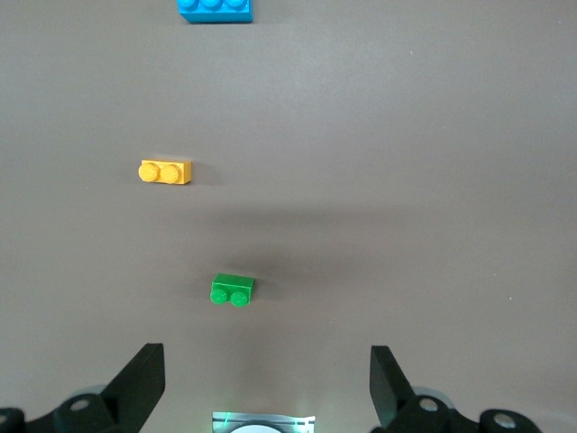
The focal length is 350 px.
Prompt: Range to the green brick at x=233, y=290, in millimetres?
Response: 544 mm

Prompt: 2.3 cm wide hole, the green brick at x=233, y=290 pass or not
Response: No

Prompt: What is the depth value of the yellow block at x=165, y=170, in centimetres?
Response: 50 cm

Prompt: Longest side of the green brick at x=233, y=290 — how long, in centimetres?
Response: 7 cm

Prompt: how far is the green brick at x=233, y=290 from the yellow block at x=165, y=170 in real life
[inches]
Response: 8 in

